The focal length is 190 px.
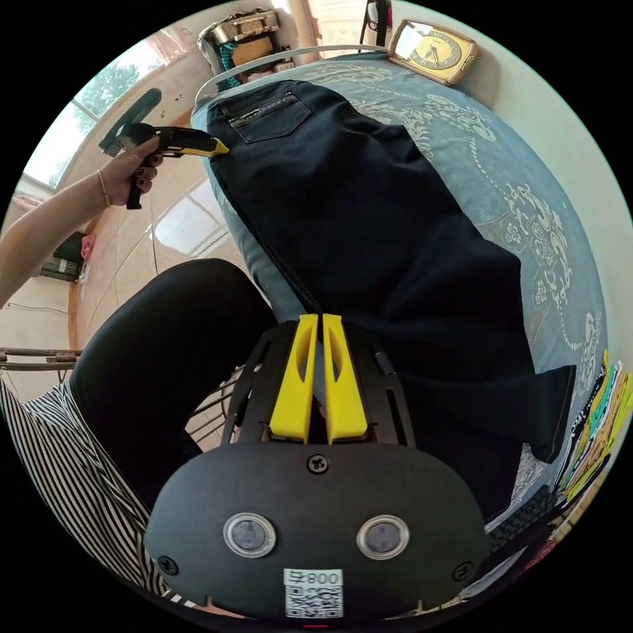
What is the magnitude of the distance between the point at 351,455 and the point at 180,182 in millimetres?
2436

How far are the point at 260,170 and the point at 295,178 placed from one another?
0.09 meters

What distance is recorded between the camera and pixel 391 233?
0.883 ft

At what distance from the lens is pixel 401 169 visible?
0.27 meters

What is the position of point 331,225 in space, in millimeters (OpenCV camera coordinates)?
(19, -160, 276)

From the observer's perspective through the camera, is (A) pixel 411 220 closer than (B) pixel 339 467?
No

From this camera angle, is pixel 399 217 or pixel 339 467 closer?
pixel 339 467

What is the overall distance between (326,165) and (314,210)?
0.12 meters

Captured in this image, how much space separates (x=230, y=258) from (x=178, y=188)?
1.29 m

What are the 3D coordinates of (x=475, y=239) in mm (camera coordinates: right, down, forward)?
(276, -151, 239)

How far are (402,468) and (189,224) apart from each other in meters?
1.83

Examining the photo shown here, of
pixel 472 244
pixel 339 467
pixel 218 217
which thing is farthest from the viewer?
pixel 218 217

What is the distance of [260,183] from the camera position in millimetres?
294

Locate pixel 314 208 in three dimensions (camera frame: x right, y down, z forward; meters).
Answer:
(-0.009, -0.196, 0.280)

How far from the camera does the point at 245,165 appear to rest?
0.30m

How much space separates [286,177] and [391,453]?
413 mm

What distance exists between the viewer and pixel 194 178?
1.24 meters

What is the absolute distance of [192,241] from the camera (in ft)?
3.86

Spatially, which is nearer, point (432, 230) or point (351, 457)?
point (351, 457)

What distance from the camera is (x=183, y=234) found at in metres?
1.20

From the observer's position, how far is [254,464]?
44mm

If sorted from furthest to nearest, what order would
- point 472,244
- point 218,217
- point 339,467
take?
point 218,217
point 472,244
point 339,467

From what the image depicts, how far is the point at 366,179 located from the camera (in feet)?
0.90
